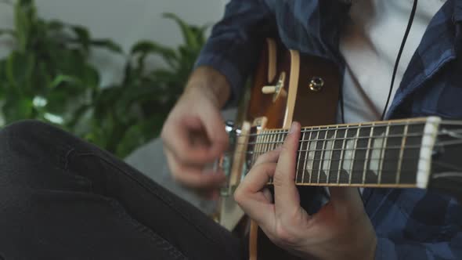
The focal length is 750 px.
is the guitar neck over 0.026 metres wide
yes

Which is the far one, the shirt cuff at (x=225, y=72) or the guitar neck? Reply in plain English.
The shirt cuff is further.

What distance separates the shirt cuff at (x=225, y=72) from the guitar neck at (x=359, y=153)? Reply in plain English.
Straight line: 0.449 metres.

